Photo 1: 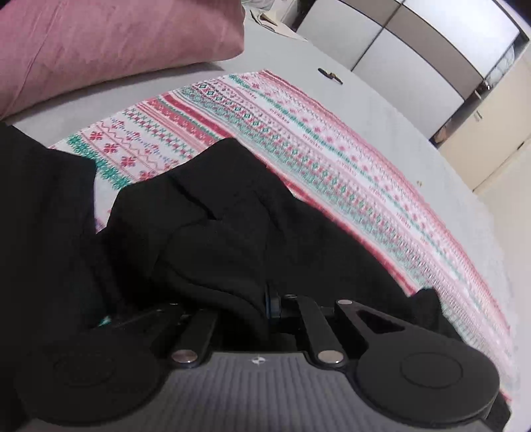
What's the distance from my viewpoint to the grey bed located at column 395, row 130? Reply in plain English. The grey bed located at column 395, row 130 has a depth from the camera of 73.7 cm.
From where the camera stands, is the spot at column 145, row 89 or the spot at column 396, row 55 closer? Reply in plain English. Looking at the spot at column 145, row 89 and the spot at column 396, row 55, the camera sits closer to the spot at column 145, row 89.
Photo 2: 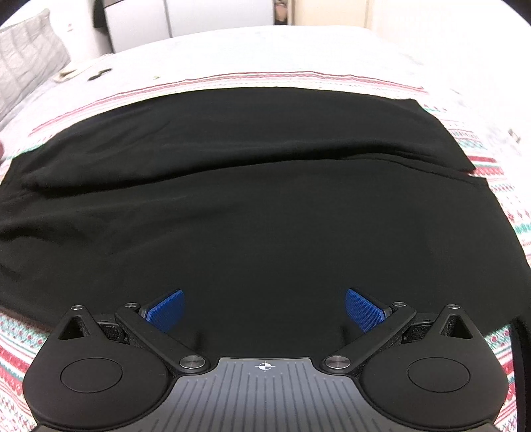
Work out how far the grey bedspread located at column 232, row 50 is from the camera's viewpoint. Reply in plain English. Measured from the camera, the grey bedspread located at column 232, row 50 is 60.7 cm away.
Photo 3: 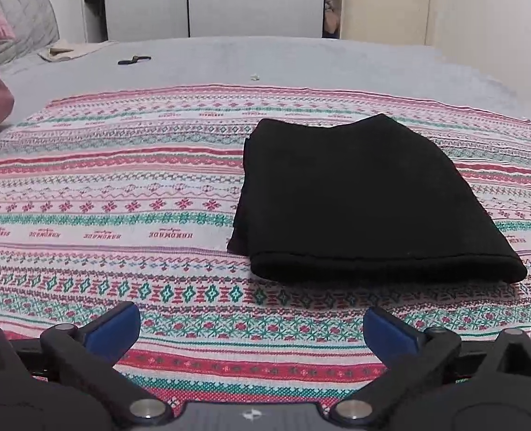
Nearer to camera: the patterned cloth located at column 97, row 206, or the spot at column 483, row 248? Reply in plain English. In this photo, of the patterned cloth located at column 97, row 206 and the spot at column 483, row 248, the one closer to the camera is the spot at column 483, row 248.
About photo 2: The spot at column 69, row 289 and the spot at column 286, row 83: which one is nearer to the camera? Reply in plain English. For the spot at column 69, row 289 versus the spot at column 286, row 83, closer to the camera is the spot at column 69, row 289.
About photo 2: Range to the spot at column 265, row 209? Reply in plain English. The z-distance from the camera to the spot at column 265, row 209 is 22.0 cm.
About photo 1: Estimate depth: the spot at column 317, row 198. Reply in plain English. The camera is separated from the spot at column 317, row 198 by 30.1 cm.
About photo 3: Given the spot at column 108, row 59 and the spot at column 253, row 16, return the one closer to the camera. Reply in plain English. Out of the spot at column 108, row 59 and the spot at column 253, row 16, closest to the camera is the spot at column 108, row 59.
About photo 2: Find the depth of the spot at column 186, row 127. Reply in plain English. Measured from the camera, the spot at column 186, row 127 is 31.6 cm away.
